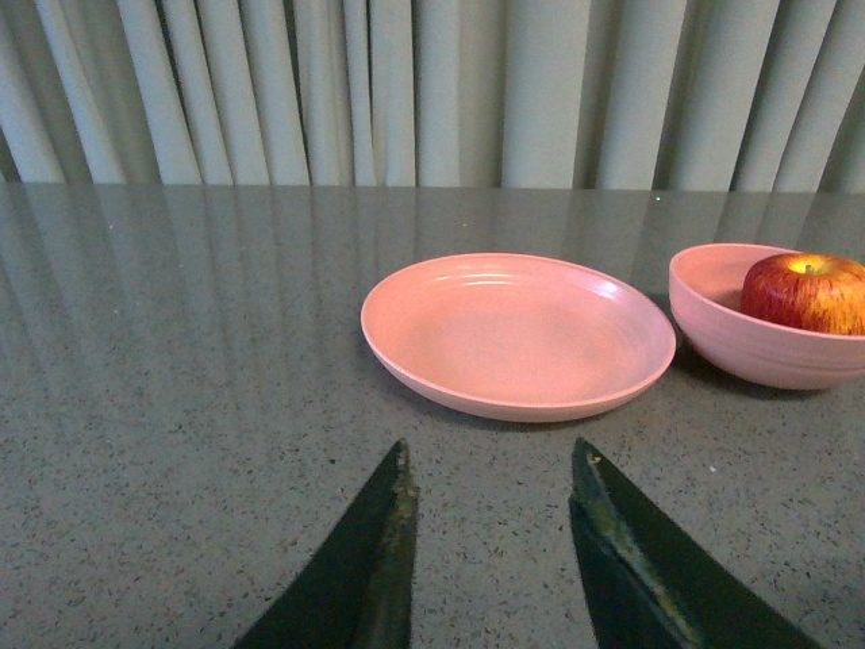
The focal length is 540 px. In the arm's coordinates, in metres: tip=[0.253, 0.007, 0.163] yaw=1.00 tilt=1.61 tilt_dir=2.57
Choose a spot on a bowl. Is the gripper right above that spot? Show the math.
Bowl: pixel (757, 345)
Spot straight below the gripper: below the picture
Error right in the picture ≈ 0.170 m
Error up in the picture ≈ 0.171 m
Picture right, in the arm's axes = (cos(yaw), sin(yaw)) = (cos(1.00), sin(1.00)) = (0.540, 0.841)
Picture up, in the arm's axes = (-sin(yaw), cos(yaw)) = (-0.841, 0.540)
Move = error right * picture right + error up * picture up = 0.170 * (0.540, 0.841) + 0.171 * (-0.841, 0.540) = (-0.052, 0.235) m
Target = tip + move = (0.253, 0.007) + (-0.052, 0.235) = (0.201, 0.242) m
Length of the move = sqrt((-0.052)^2 + 0.235^2) = 0.241 m
Lined up (within 0.02 m)? 0.241 >= 0.02, so no
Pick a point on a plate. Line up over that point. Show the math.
Plate: pixel (514, 331)
Spot straight below the gripper: below the picture
Error right in the picture ≈ 0.053 m
Error up in the picture ≈ 0.250 m
Picture right, in the arm's axes = (cos(yaw), sin(yaw)) = (cos(1.00), sin(1.00)) = (0.540, 0.841)
Picture up, in the arm's axes = (-sin(yaw), cos(yaw)) = (-0.841, 0.540)
Move = error right * picture right + error up * picture up = 0.053 * (0.540, 0.841) + 0.250 * (-0.841, 0.540) = (-0.182, 0.180) m
Target = tip + move = (0.253, 0.007) + (-0.182, 0.180) = (0.071, 0.187) m
Length of the move = sqrt((-0.182)^2 + 0.180^2) = 0.256 m
Lined up before the move (within 0.02 m)? 0.256 >= 0.02, so no
